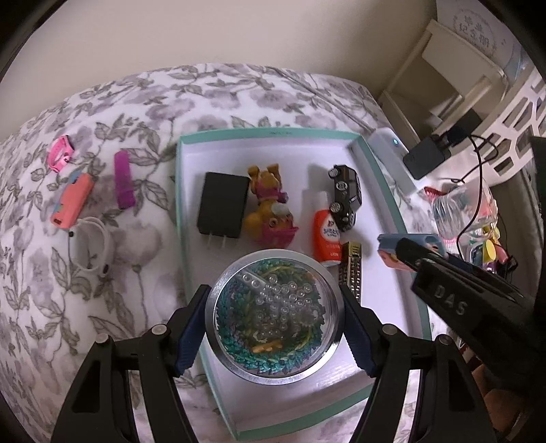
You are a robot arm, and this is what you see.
far object the surface at (x=354, y=395) vs the surface at (x=104, y=165):
the surface at (x=104, y=165)
extra camera distance the surface at (x=143, y=223) compared to the surface at (x=384, y=345):
11.5 cm
spatial distance the surface at (x=384, y=345) to the surface at (x=104, y=165):
30.9 cm
